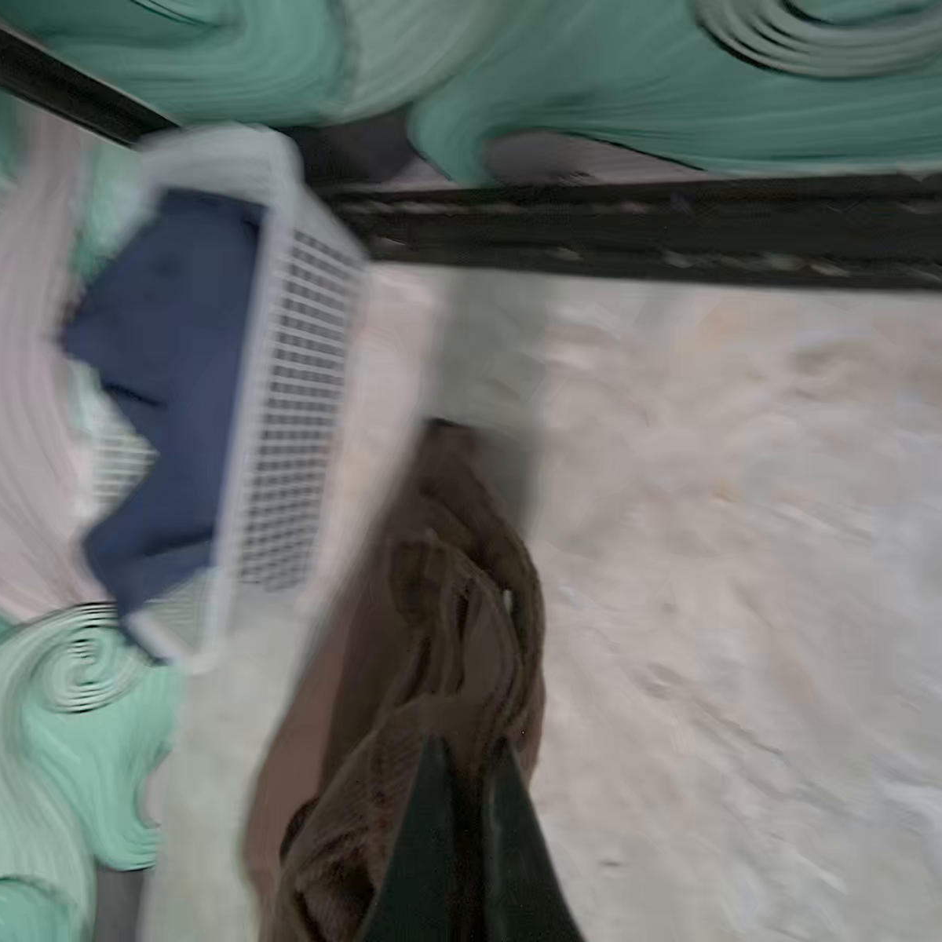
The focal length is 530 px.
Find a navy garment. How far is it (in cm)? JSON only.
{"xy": [169, 351], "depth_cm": 38.9}
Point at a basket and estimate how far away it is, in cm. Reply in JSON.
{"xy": [237, 162], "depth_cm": 37.1}
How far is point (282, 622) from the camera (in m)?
0.481
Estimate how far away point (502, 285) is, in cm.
35.0
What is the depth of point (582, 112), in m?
0.296
